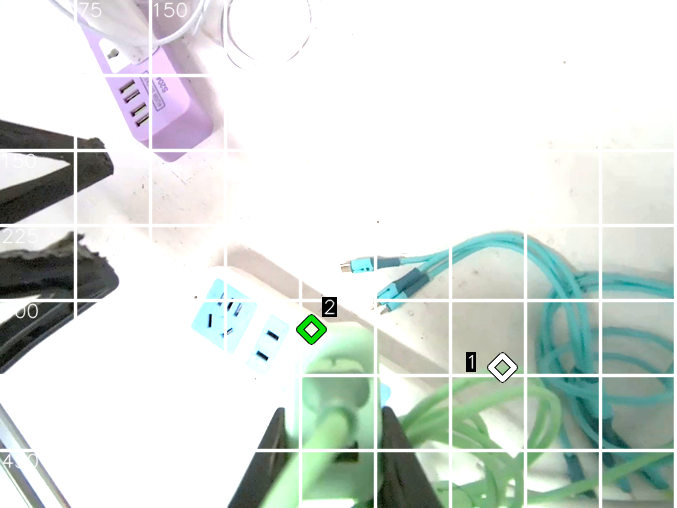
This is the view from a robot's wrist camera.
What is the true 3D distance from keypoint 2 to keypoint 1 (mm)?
about 156 mm

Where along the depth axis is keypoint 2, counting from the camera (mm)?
about 83 mm

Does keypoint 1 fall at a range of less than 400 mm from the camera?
yes

